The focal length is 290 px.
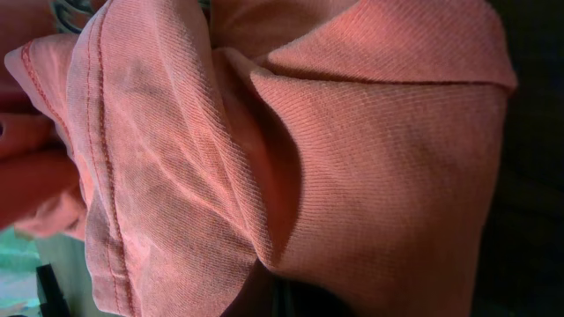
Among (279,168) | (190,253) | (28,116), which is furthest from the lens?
(28,116)

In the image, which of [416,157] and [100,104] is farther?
[100,104]

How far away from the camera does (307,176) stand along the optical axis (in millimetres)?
70

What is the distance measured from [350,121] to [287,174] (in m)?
0.022

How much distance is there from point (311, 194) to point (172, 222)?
5.8 centimetres

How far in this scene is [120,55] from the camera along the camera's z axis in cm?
10.5

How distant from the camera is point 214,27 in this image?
101 mm

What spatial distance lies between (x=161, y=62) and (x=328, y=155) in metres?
0.065

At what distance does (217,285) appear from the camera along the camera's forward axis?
9.6cm

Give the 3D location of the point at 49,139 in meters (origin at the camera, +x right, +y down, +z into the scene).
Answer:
(-0.131, -0.010, 0.162)

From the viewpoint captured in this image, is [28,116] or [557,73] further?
[28,116]

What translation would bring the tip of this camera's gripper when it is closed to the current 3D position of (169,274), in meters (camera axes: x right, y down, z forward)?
(-0.042, 0.010, 0.015)

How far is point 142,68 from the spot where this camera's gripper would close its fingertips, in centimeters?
8.1

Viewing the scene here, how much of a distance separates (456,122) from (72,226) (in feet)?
0.702

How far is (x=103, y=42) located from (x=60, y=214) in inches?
4.62

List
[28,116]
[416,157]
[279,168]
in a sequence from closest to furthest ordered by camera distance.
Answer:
[416,157] < [279,168] < [28,116]

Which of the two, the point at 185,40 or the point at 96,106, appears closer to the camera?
the point at 185,40

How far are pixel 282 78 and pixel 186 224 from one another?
0.061m

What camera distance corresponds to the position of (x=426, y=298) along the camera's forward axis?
6.6cm

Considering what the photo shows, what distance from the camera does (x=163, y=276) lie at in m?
0.113

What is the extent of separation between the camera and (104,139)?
119 mm

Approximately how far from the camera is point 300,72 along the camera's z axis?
70 mm

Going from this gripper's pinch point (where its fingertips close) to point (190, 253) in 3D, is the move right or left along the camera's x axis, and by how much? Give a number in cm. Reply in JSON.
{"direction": "left", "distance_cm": 3.0}

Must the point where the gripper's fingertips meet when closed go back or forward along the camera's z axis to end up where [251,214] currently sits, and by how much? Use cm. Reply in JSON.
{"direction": "back", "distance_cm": 2.0}

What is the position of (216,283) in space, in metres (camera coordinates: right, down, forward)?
(-0.021, 0.042, 0.096)

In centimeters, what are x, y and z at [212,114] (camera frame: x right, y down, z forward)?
(-1.8, -1.2, 7.8)

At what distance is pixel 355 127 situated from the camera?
61mm
